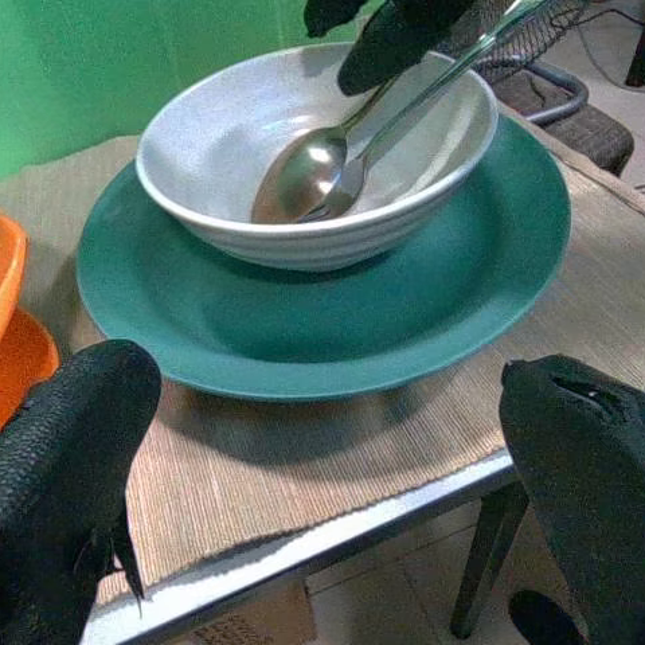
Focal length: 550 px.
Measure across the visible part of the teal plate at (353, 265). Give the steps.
Real size ~ 19.9 cm
Opposite edges: (82, 299), (568, 239)
Apparent size = sqrt((568 - 82)**2 + (299 - 239)**2) = 490 px
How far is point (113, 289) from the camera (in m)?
0.245
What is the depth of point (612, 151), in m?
0.749
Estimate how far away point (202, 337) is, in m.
0.236
